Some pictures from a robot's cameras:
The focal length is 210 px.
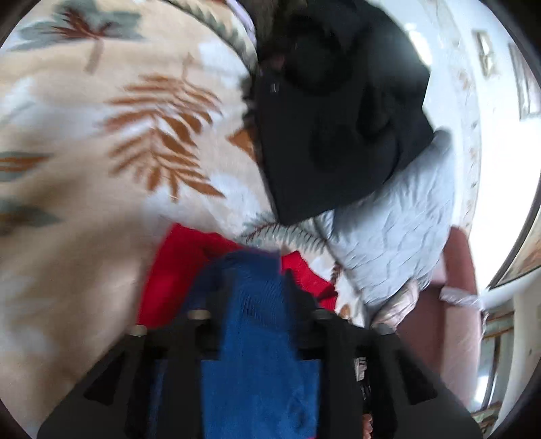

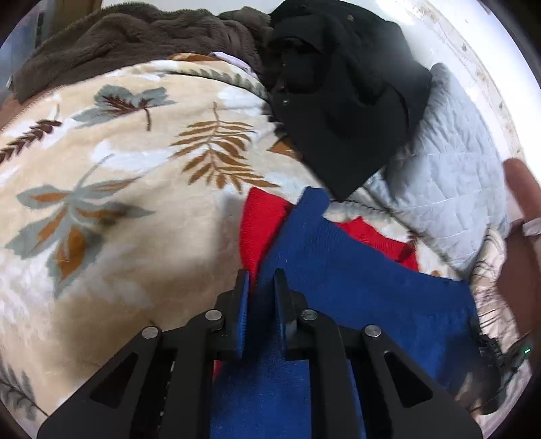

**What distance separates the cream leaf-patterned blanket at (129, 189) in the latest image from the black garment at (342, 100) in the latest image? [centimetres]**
They're about 29.4 cm apart.

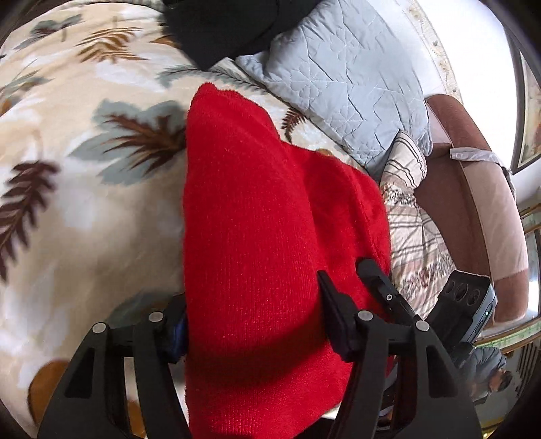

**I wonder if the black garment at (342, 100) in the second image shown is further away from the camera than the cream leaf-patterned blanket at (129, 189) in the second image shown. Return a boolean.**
True

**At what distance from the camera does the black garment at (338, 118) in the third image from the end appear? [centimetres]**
Roughly 22.0 cm from the viewpoint.

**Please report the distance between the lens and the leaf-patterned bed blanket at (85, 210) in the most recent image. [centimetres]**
Looks like 13.0 cm.

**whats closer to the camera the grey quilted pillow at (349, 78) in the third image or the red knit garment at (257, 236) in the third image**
The red knit garment is the nearer one.

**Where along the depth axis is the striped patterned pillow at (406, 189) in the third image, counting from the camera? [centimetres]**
About 51.7 cm from the camera.

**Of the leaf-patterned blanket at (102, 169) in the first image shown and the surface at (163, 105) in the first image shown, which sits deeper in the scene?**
Probably the surface at (163, 105) in the first image shown.

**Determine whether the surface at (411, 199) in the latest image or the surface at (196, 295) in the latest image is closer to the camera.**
The surface at (196, 295) in the latest image is the nearer one.

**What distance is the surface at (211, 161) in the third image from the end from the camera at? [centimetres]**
It's roughly 19.9 cm from the lens.

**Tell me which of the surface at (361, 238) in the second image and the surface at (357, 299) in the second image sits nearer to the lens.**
Pretty sure it's the surface at (357, 299) in the second image.

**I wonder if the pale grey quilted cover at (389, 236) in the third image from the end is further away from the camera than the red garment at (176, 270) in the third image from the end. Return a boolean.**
True

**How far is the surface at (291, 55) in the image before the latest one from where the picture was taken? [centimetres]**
About 27.9 cm.

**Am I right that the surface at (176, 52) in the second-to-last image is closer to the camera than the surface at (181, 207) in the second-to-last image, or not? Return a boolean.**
False

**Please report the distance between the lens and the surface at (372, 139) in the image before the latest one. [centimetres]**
Looks like 25.3 cm.

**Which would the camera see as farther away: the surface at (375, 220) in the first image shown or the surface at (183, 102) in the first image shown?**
The surface at (375, 220) in the first image shown sits farther back.

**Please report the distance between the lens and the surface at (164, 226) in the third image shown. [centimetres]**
About 17.6 cm.

